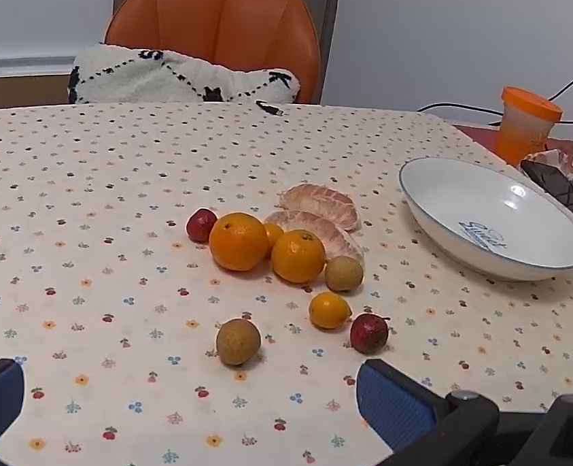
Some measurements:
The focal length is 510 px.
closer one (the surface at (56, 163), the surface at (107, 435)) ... the surface at (107, 435)
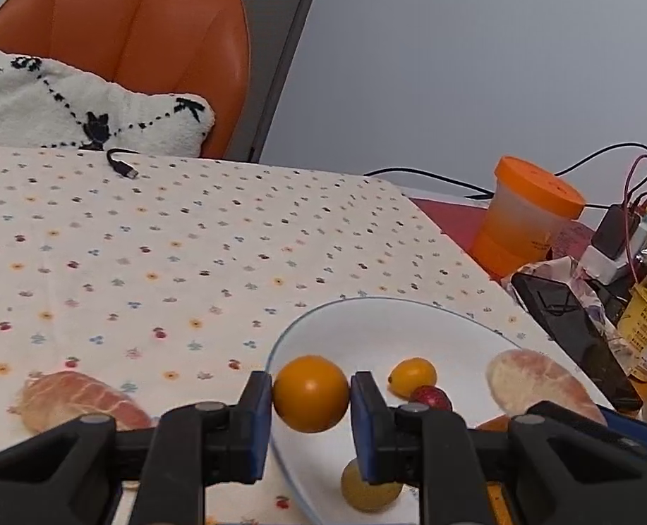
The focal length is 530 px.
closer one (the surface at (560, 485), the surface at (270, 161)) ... the surface at (560, 485)
